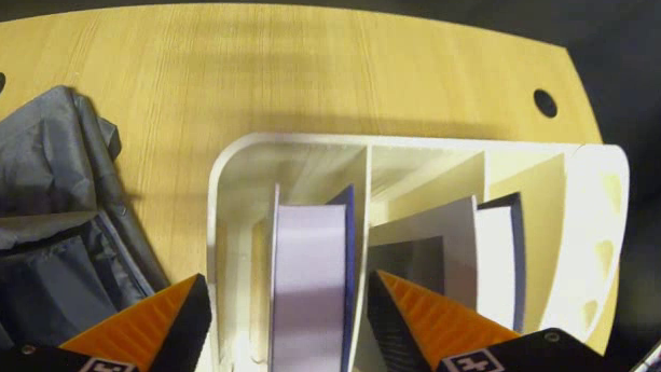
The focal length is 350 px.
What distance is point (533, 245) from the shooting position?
252 mm

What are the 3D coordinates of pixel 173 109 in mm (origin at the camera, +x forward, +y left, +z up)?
(359, 180, 98)

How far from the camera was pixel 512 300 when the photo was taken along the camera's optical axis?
0.443 ft

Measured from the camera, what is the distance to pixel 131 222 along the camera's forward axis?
29.5cm

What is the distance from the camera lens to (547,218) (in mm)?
239

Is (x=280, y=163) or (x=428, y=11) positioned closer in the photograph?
(x=280, y=163)

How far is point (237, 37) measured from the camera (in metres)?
0.40

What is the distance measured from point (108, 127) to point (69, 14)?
0.858ft

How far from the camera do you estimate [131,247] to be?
28.4 centimetres

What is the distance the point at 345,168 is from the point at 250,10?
0.34 meters

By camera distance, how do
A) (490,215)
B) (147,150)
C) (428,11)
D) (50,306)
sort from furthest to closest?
(428,11) → (147,150) → (50,306) → (490,215)

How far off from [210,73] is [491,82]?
1.319 feet

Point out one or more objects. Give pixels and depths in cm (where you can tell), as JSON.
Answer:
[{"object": "tabletop", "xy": [275, 69], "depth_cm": 39.8}, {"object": "shelf", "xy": [232, 197]}]

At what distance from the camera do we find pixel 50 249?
25.2 centimetres

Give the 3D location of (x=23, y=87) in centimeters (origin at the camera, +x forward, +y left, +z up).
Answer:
(30.8, 40.9, 13.6)

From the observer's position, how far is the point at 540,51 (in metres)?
0.51

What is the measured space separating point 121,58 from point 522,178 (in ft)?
1.57
